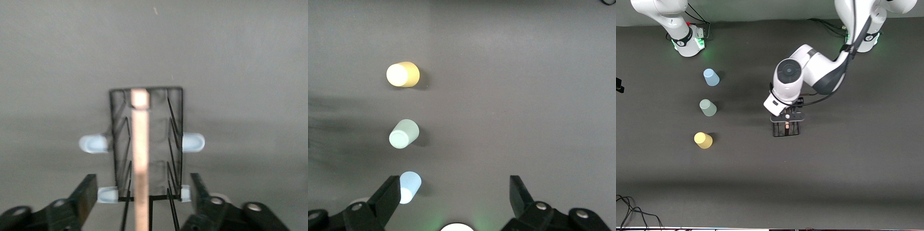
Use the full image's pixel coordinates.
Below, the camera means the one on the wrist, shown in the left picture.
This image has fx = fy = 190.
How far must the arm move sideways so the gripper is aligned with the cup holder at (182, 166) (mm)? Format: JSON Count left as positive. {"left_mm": -64}
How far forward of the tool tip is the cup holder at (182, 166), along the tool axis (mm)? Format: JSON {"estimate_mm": 208}
